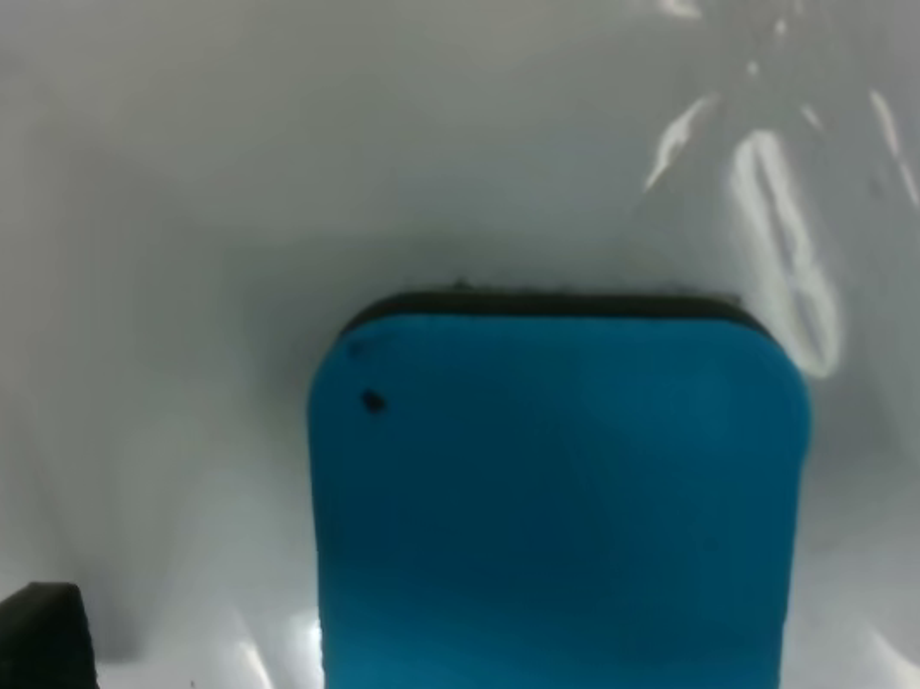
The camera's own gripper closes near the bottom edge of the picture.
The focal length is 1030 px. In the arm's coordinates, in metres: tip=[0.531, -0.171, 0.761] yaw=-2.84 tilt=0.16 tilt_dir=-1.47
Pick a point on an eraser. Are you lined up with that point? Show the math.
Eraser: at (552, 571)
Where the gripper would land: (545, 686)
Error right in the image ≈ 0.000 m
Error up in the image ≈ 0.018 m
Image right, in the arm's axes = (cos(yaw), sin(yaw)) = (cos(-2.84), sin(-2.84)) = (-0.955, -0.297)
Image up, in the arm's axes = (-sin(yaw), cos(yaw)) = (0.297, -0.955)
Move = error right × image right + error up × image up = 0.000 × (-0.955, -0.297) + 0.018 × (0.297, -0.955) = (0.005, -0.017) m
Target = tip + move = (0.531, -0.171) + (0.005, -0.017) = (0.536, -0.188) m
Distance to move = √(0.005² + (-0.017)²) = 0.018 m
Lined up (within 0.02 m)? 0.018 < 0.02, so yes
